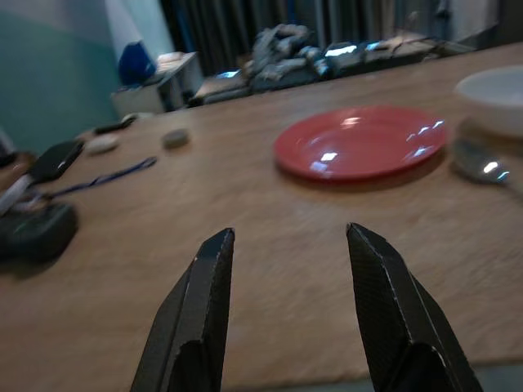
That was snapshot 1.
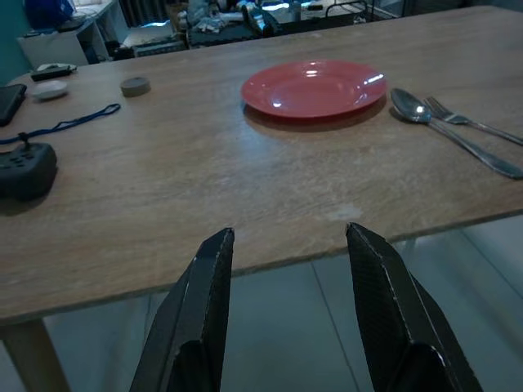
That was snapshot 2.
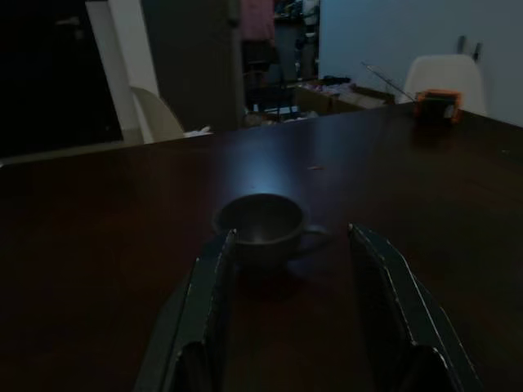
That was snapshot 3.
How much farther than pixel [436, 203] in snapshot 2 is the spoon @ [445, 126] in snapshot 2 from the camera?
10.1 centimeters.
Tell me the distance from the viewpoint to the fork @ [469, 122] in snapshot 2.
38.7 centimeters.
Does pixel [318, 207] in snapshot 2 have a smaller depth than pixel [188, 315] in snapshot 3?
No.
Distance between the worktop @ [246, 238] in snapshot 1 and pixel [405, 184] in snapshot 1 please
16.5 centimeters.
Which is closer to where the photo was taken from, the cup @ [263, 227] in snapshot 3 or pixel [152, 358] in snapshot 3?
Pixel [152, 358] in snapshot 3.
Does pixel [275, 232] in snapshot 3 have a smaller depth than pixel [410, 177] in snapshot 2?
No.
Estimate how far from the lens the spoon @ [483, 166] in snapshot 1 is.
32.3 centimeters.
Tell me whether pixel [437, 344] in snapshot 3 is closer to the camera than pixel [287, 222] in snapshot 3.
Yes.
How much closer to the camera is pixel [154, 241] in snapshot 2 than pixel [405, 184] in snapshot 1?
5.0 centimeters.
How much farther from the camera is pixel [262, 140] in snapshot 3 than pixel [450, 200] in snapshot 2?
46.1 centimeters.
